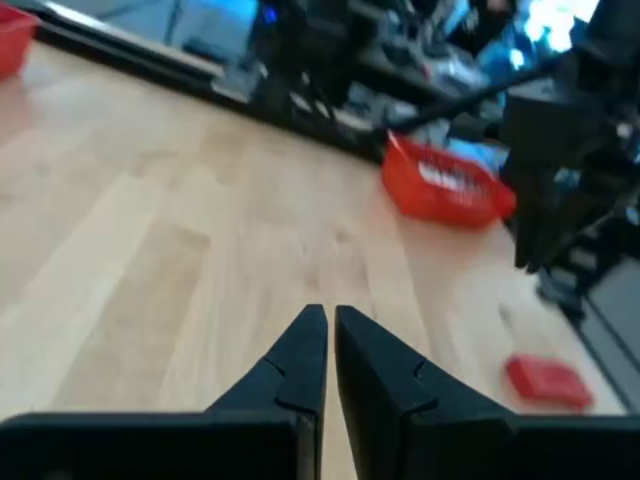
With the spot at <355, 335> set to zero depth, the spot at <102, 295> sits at 171mm.
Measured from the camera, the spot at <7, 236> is 263mm away.
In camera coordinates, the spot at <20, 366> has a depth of 204mm.
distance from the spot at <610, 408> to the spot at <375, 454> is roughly 393mm
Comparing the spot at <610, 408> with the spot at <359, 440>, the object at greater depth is the spot at <610, 408>.
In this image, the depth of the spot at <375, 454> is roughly 75mm.
